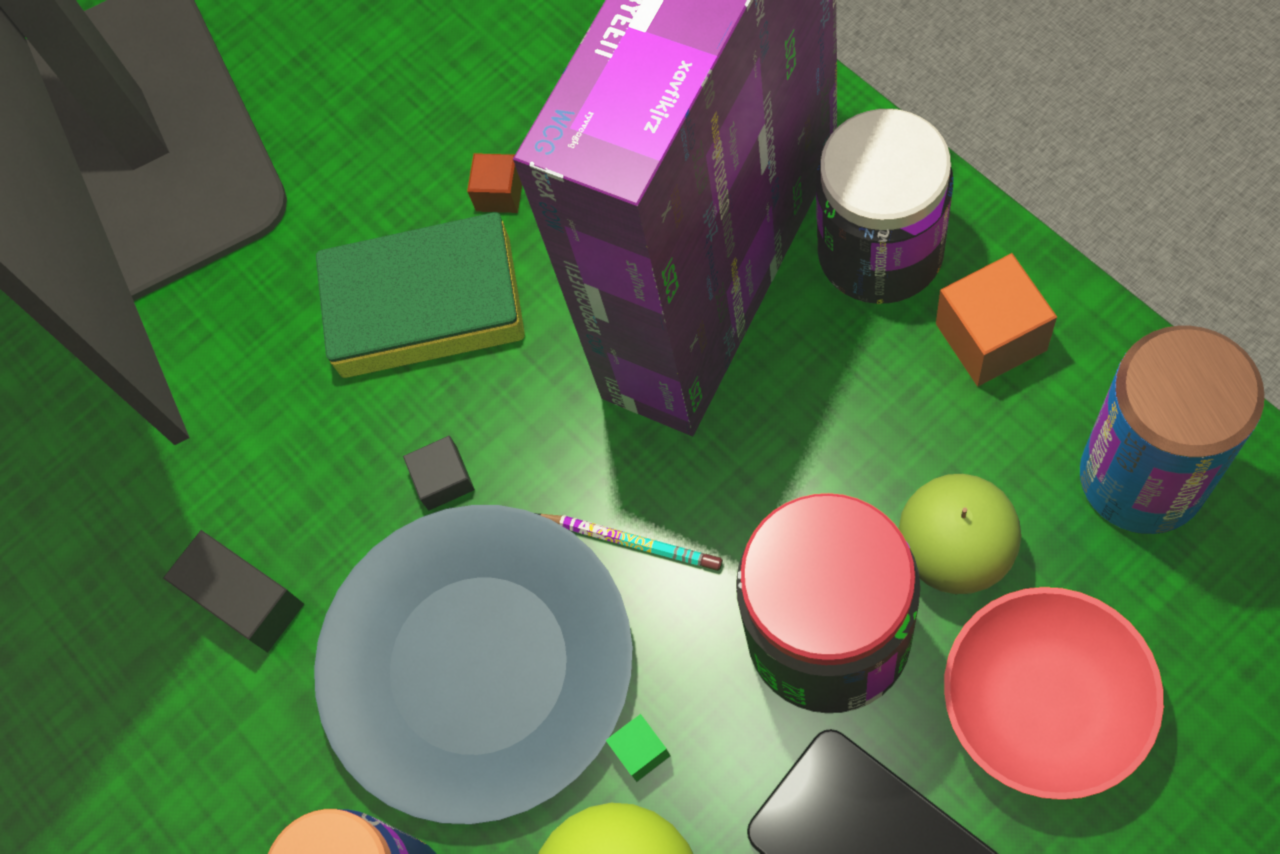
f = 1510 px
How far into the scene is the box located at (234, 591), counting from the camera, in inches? Approximately 32.0 inches.
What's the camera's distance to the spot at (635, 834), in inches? Roughly 27.6 inches from the viewpoint.
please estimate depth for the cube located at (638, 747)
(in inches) Estimated at 30.0 inches.
